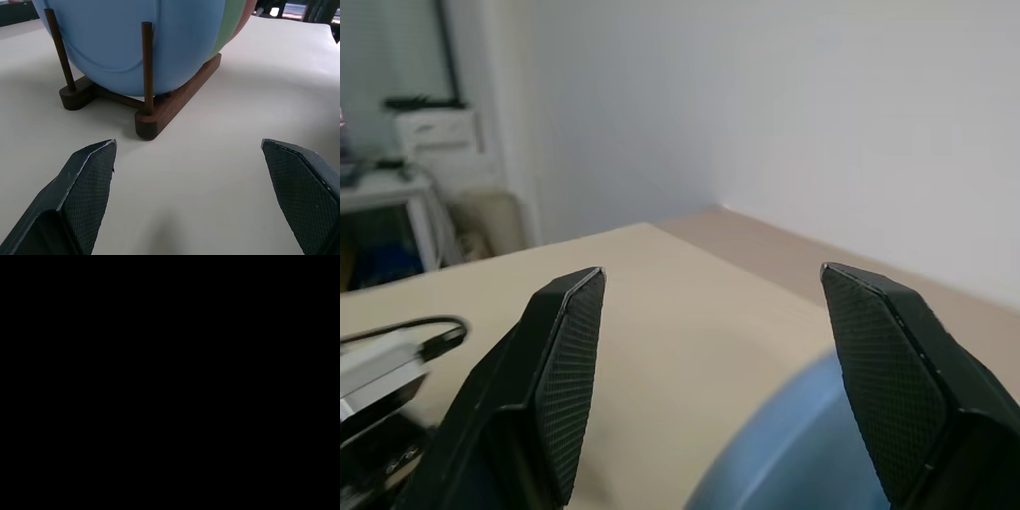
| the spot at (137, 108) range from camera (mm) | 221 |
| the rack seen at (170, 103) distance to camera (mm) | 209 |
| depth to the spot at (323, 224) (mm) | 61 |
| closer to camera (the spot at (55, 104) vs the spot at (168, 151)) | spot at (168, 151) |
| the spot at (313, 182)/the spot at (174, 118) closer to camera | spot at (313, 182) |
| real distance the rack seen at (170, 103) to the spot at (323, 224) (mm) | 163 |
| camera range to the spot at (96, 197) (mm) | 75 |
